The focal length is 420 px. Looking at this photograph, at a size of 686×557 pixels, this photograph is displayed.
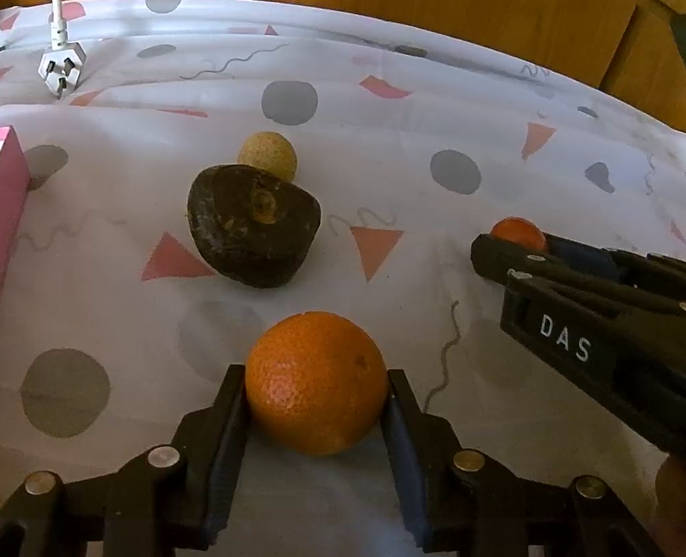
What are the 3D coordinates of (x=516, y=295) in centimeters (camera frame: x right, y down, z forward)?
(4.9, 0.5, 11.2)

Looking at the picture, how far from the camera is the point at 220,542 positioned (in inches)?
3.59

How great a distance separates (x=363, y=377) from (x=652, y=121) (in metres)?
0.526

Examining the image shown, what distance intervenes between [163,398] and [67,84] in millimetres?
231

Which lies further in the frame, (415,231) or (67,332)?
(415,231)

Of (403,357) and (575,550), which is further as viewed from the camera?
(403,357)

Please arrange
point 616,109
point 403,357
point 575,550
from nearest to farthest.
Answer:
point 575,550
point 403,357
point 616,109

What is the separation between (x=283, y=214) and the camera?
146mm

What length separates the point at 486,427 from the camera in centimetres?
13.5

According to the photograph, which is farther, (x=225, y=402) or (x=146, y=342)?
(x=146, y=342)

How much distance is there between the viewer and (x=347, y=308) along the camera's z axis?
15.4cm

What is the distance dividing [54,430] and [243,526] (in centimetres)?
6.2

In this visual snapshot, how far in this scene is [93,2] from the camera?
245 mm

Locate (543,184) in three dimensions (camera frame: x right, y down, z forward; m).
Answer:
(0.131, -0.060, 0.245)

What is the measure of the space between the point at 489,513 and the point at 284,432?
0.054 metres

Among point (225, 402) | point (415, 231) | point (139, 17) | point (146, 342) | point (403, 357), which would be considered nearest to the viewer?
point (225, 402)

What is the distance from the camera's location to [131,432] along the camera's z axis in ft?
0.339

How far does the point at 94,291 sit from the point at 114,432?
2.08 inches

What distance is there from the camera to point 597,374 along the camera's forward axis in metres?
0.085

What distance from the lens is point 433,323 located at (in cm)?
16.0

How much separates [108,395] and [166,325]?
0.031 meters

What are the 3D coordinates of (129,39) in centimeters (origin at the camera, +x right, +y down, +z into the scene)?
(-17.1, -19.5, 26.8)

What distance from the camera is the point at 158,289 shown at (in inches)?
5.33
